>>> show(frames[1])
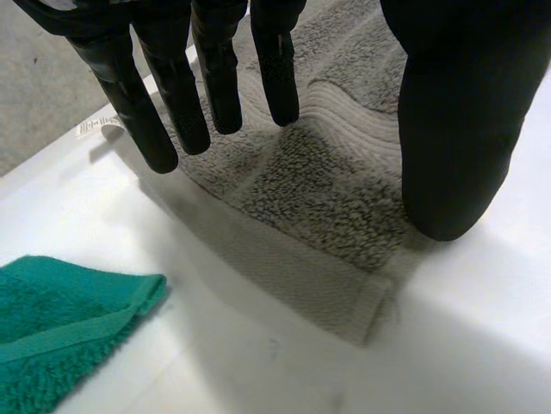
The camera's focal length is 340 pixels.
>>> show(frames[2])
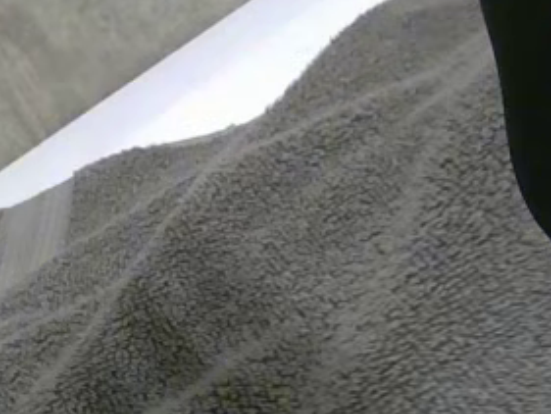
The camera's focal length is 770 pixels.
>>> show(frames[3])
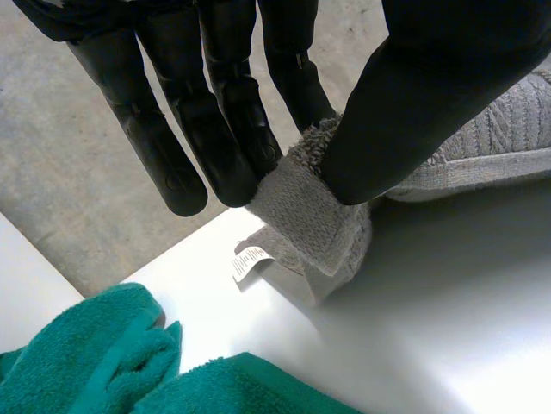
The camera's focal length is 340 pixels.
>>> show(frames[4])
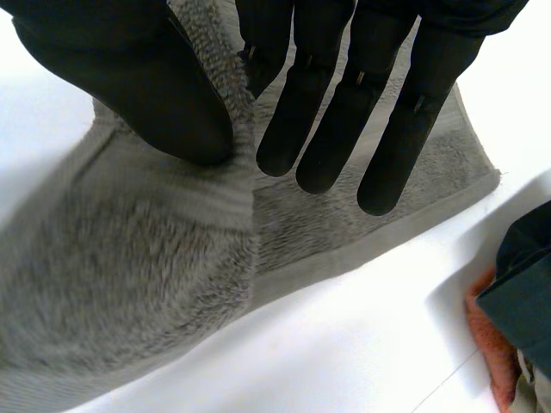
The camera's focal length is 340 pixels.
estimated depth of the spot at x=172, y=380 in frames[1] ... 0.105 meters.
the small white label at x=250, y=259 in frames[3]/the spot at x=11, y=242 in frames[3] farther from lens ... The spot at x=11, y=242 in frames[3].
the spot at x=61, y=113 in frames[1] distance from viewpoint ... 0.529 meters.
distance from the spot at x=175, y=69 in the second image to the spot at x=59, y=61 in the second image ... 0.111 meters.
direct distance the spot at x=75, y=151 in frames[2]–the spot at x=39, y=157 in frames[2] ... 0.050 meters.
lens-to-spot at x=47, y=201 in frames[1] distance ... 0.305 meters.
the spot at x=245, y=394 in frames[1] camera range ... 0.095 meters.
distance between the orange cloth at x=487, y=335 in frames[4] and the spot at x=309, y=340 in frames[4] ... 0.146 meters.
